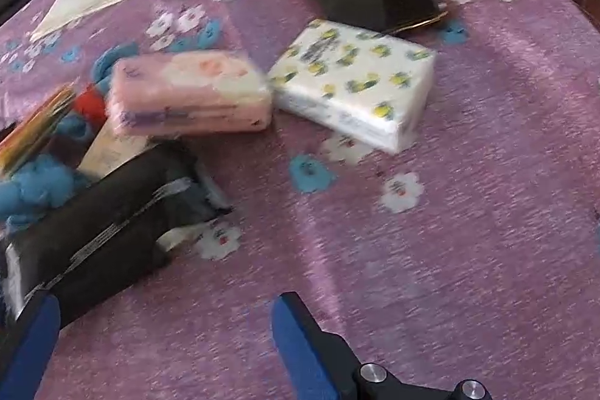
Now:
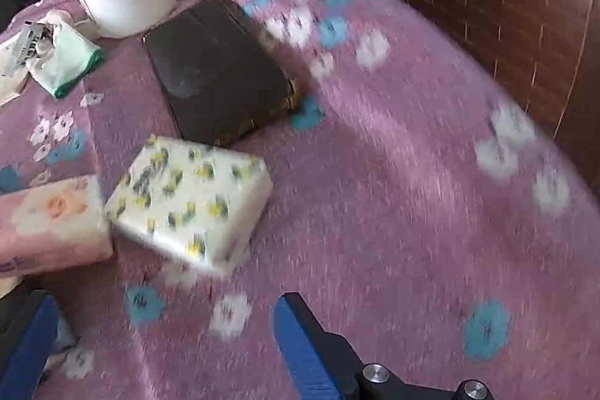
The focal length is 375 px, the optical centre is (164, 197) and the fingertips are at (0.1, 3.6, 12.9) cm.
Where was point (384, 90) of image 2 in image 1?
[524, 22]
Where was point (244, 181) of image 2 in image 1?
[423, 63]
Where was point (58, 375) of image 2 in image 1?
[189, 257]
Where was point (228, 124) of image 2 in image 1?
[381, 27]
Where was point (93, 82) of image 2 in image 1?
out of view
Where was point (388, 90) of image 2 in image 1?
[527, 22]
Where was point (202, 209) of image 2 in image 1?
[384, 80]
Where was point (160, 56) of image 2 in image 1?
out of view
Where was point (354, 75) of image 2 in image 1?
[495, 6]
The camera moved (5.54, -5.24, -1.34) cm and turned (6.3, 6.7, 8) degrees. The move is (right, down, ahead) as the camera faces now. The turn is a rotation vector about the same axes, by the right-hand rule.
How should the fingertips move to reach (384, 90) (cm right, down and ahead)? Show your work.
Same point in image 1: (524, 22)
Lens distortion: too large to triangulate
Depth by eye ≈ 15.9 cm
Right of the camera ≈ 11.1 cm
Down from the camera ≈ -5.4 cm
From the fingertips = (right, down, depth) - fingertips = (11.1, -5.4, 15.9) - (0.1, 3.6, 12.9) = (11.0, -9.0, 3.0) cm
Is that point where the fingertips would close? no
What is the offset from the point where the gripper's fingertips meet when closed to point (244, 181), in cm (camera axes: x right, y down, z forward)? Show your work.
Same point in image 1: (423, 63)
Lens distortion: too large to triangulate
Depth by eye ≈ 16.4 cm
Right of the camera = (x - centre x) × depth / focal length = (244 - 164) × 16.4 / 375 = 3.5 cm
Down from the camera = (y - centre y) × depth / focal length = (181 - 197) × 16.4 / 375 = -0.7 cm
From the fingertips = (right, down, depth) - fingertips = (3.5, -0.7, 16.4) - (0.1, 3.6, 12.9) = (3.4, -4.3, 3.5) cm
Is that point where the fingertips would close? no
